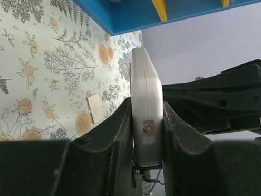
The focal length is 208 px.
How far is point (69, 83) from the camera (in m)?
0.32
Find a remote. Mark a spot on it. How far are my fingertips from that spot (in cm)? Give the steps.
Where the fingertips would meet: at (147, 104), depth ≈ 14.9 cm
Remote: at (146, 94), depth ≈ 11.0 cm
Forward = object depth - fingertip depth = 11.0 - 14.9 = -3.9 cm
Right of the fingertips ≈ 0.0 cm
Down from the fingertips ≈ -1.0 cm
Straight-line distance = sqrt(forward^2 + right^2 + down^2) = sqrt((-3.9)^2 + 0.0^2 + (-1.0)^2) = 4.0 cm
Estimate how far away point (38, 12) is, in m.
0.28
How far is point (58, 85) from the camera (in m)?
0.29
